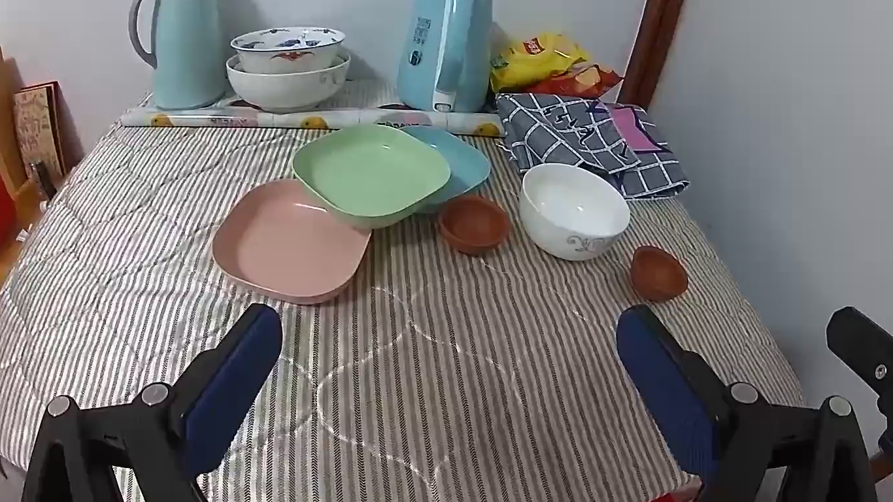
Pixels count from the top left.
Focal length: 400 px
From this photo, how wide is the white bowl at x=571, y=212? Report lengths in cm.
approx. 11.5 cm
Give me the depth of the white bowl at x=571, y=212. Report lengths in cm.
approx. 44.5 cm
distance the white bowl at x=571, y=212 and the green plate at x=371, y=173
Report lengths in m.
approx. 0.227 m
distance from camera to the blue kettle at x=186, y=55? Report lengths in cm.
approx. 48.2 cm
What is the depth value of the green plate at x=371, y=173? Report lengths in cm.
approx. 42.2 cm
